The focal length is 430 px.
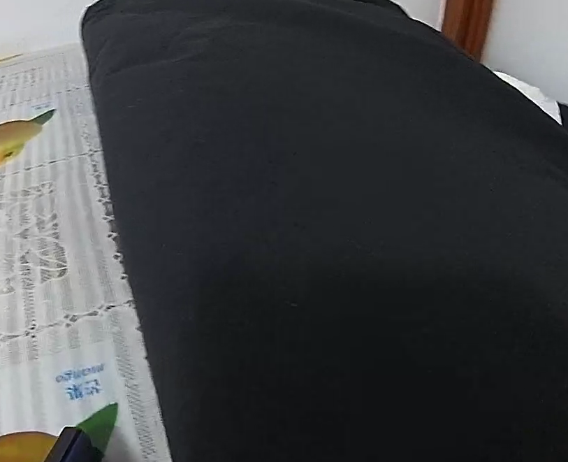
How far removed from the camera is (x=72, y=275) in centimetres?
15.8

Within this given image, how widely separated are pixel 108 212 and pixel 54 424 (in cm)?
10.7

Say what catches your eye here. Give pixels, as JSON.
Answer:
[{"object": "folded black garment", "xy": [350, 259]}]

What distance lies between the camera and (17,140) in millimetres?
240

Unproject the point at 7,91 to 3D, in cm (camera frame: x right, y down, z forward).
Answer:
(-22.8, -13.6, 30.4)

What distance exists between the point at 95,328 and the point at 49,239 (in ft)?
0.193

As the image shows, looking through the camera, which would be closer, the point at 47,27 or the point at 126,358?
the point at 126,358

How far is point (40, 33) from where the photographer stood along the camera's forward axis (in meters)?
0.373

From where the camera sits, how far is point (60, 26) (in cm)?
38.1

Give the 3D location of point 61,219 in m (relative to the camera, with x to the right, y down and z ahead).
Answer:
(-0.103, -0.009, 0.183)

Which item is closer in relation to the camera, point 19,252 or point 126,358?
point 126,358

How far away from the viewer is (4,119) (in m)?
0.265

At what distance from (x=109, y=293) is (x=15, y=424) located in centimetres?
6.2

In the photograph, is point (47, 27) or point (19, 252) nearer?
point (19, 252)

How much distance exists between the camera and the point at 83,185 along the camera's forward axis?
0.204 meters

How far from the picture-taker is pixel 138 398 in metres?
0.122

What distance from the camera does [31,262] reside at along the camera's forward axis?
0.160 metres

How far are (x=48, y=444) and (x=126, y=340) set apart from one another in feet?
0.152
